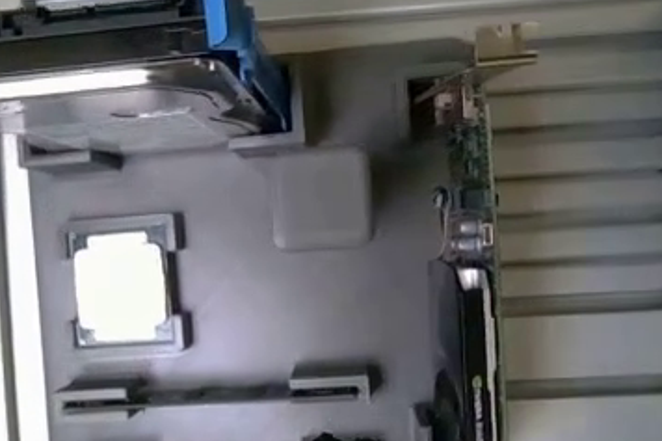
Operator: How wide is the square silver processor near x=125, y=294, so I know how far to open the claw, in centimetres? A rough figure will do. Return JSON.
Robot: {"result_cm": 5}
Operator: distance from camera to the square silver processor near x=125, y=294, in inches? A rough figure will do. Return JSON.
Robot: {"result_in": 13}
